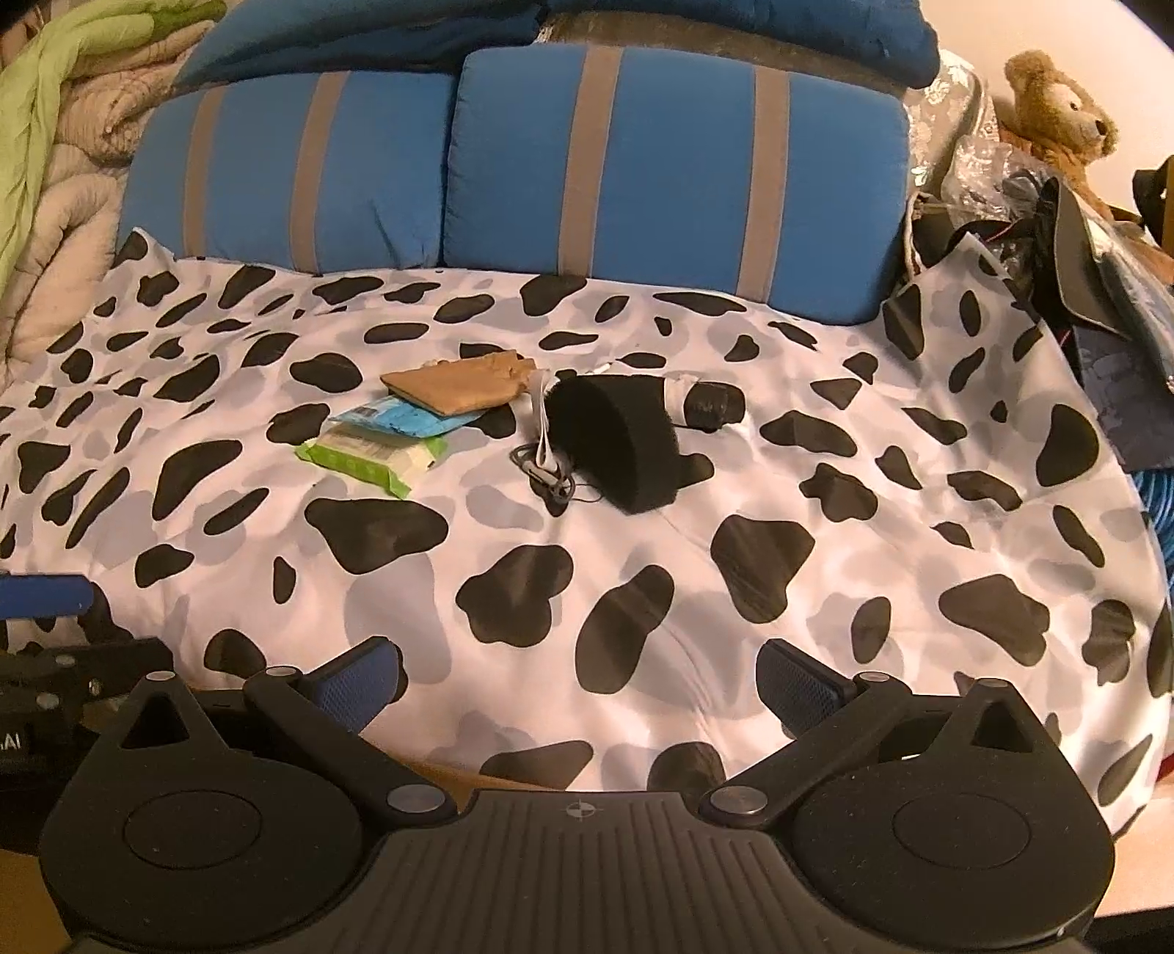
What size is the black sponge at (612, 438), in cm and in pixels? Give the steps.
Physical size ≈ 9.5 cm
Edges: (599, 375), (629, 513)
Size in pixels = √((629 − 599)² + (513 − 375)²) = 141 px
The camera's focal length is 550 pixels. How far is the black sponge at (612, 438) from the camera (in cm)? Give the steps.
Depth = focal length × physical size / size in pixels = 550 × 9.5 / 141 = 37.1 cm
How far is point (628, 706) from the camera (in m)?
0.288
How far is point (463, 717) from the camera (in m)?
0.282
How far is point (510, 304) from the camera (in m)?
0.609
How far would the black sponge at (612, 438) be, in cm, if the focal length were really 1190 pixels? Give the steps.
Depth = focal length × physical size / size in pixels = 1190 × 9.5 / 141 = 80.2 cm
